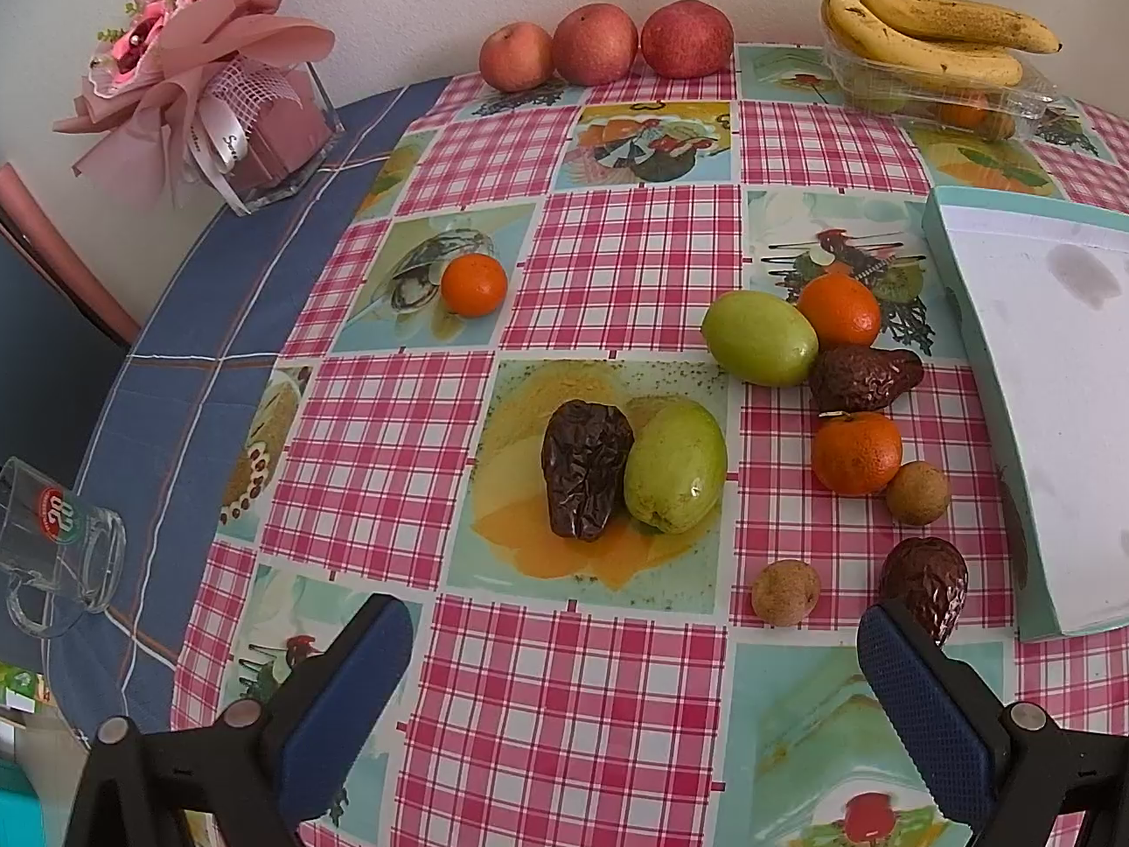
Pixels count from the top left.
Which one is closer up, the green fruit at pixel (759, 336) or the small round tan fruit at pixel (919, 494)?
The small round tan fruit
